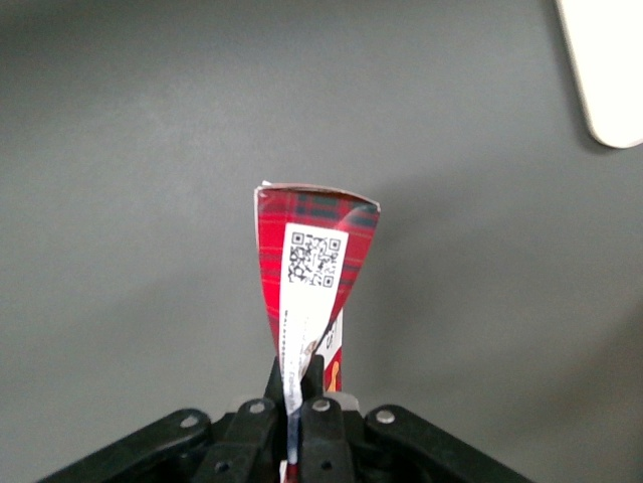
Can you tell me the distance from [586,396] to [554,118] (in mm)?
330

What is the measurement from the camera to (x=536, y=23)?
379mm

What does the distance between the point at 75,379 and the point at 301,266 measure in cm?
40.9

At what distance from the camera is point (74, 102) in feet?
1.18

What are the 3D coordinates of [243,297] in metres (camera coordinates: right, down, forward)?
(-0.085, 0.053, 0.409)

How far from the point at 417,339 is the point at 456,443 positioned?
1.145 ft

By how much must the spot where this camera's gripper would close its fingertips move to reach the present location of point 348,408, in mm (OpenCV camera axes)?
(20, 1, -34)

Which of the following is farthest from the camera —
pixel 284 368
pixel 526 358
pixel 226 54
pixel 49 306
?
pixel 526 358

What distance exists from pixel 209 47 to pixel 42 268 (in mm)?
271

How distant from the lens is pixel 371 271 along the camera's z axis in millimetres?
415

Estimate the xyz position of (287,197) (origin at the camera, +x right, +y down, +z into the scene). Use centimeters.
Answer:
(-1.2, -1.5, 12.3)

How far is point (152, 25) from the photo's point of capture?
0.35 m

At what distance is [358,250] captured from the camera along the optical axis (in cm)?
12.6

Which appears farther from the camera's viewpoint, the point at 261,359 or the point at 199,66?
the point at 261,359

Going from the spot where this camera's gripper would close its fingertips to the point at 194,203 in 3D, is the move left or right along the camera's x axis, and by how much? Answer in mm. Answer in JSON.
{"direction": "left", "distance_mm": 117}

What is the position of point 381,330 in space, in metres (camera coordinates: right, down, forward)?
(0.063, 0.092, 0.429)

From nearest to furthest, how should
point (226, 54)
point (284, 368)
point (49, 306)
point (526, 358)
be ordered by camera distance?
point (284, 368)
point (226, 54)
point (49, 306)
point (526, 358)

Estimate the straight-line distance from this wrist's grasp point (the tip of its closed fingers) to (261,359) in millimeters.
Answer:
276

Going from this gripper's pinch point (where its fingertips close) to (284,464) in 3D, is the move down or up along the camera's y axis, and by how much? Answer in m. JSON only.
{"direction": "down", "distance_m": 0.018}

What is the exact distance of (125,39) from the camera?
352mm

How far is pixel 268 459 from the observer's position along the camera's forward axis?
102 mm

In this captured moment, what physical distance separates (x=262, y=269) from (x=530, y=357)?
1.422 feet

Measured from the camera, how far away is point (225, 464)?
8.5 centimetres

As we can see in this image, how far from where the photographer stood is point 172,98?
36.5cm

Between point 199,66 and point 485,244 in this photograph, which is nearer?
point 199,66

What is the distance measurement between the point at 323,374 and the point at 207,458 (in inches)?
2.40
